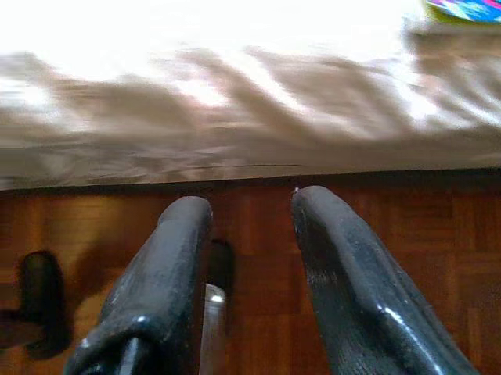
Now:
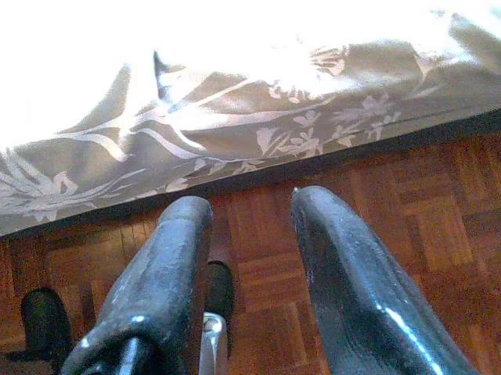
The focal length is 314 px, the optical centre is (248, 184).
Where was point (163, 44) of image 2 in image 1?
out of view
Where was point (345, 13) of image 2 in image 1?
[89, 65]
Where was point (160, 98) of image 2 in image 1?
out of view
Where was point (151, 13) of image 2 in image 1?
out of view
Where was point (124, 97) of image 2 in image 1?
out of view
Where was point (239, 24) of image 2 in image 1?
out of view
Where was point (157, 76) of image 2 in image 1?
out of view
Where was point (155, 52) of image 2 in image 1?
out of view
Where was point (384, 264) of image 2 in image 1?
on the gripper
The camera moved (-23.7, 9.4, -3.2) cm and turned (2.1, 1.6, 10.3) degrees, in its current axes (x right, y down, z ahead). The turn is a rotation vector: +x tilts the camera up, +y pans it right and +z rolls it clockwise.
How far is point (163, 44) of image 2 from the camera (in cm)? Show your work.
In image 1: out of view, so can't triangulate
Depth ≈ 27.1 cm
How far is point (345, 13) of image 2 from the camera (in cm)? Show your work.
In image 1: (89, 65)
Lens distortion: small
Without the rotation = (89, 65) rotated by (-2.1, -1.6, -10.3) degrees = (62, 107)
Disparity in x = 62 − 345 = -283 px
Pixels from centre = 62 − 248 = -186 px
Depth = (focal length × move right − pixels from centre × move ahead) / disparity = (314 × (-23.7) − (-186) × (-3.2)) / (-283) = (-7441.8 − 595.2) / (-283) = -8037 / (-283) = 28.4 cm
